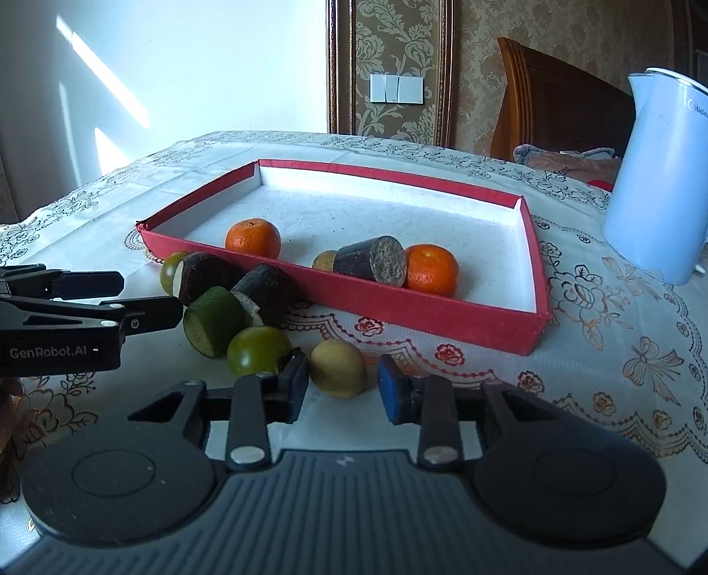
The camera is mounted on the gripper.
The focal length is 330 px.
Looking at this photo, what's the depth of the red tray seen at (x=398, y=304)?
18.8 centimeters.
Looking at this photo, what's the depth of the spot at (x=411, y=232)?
29.6 centimeters.
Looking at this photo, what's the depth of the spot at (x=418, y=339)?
19.3 centimeters.
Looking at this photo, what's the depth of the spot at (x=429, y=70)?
87.1 centimeters.
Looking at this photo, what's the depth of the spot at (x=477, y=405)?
8.0 centimeters.
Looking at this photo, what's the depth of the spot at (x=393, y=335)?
19.6 centimeters.
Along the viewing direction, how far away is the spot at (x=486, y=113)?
104.3 centimeters.
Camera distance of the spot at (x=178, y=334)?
19.6 centimeters.
